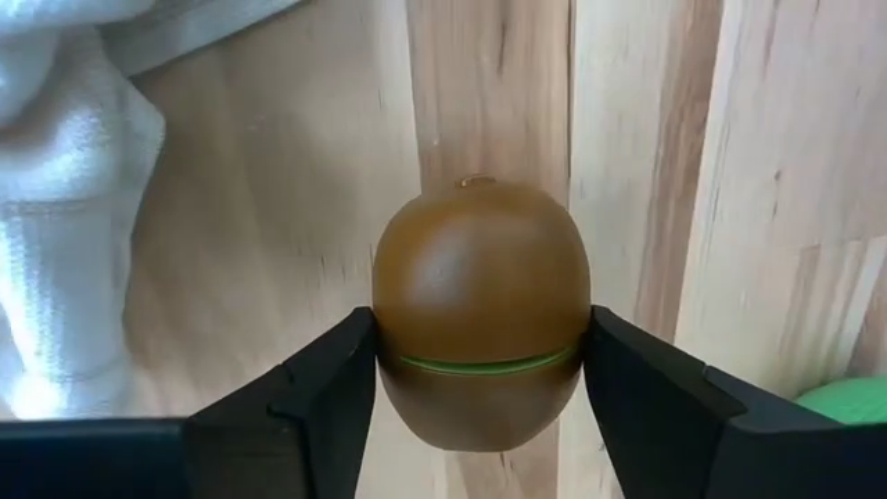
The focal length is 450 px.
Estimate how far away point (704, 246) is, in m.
0.153
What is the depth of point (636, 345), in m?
0.083
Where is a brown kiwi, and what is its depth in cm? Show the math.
Position in the image: (480, 326)
Edges: (374, 314), (589, 314)
Span in pixels = 589 - 374 = 215 px
True span: about 4.6 cm
Distance from the camera = focal length * true span / span in pixels = 450 * 4.6 / 215 = 9.6 cm
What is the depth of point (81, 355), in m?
0.097
